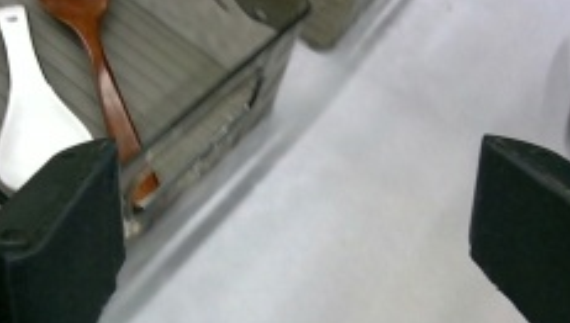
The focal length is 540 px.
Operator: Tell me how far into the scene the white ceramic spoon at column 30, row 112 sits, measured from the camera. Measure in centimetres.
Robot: approx. 24.4 cm
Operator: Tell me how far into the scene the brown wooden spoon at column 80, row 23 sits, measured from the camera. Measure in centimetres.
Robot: approx. 28.1 cm
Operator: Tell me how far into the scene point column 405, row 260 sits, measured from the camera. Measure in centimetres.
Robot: approx. 26.9 cm
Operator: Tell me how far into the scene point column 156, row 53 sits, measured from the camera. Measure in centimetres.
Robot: approx. 29.9 cm
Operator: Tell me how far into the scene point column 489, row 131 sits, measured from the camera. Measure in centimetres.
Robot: approx. 32.8 cm
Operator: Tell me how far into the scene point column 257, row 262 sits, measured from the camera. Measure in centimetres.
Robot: approx. 25.0 cm
